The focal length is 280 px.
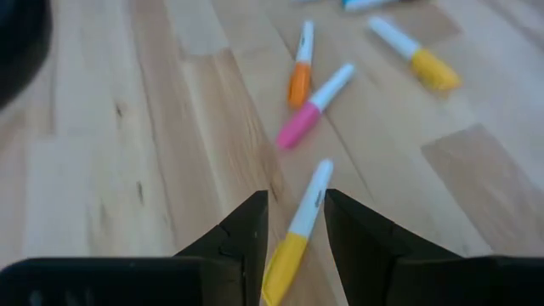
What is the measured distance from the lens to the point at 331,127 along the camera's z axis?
0.631ft

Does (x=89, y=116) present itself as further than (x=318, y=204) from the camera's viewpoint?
Yes

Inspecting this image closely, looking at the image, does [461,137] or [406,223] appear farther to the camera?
[461,137]

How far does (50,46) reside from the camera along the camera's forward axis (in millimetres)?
268

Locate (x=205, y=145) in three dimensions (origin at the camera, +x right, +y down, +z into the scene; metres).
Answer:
(-0.049, -0.007, 0.196)

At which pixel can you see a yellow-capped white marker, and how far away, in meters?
(308, 200), 0.163 meters

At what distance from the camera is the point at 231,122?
8.00 inches

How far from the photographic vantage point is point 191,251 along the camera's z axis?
2.41 inches

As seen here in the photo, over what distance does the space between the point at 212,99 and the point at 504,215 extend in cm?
20.4

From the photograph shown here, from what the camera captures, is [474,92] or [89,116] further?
[89,116]

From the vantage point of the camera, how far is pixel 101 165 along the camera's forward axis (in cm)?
19.9

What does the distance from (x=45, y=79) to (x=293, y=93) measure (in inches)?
8.95

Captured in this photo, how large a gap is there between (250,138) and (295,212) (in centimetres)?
6.1

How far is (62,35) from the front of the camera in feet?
0.899

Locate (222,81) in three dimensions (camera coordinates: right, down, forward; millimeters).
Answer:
(-42, -60, 223)

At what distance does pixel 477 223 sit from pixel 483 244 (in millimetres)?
12

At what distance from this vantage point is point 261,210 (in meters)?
0.085

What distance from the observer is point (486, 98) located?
7.45 inches
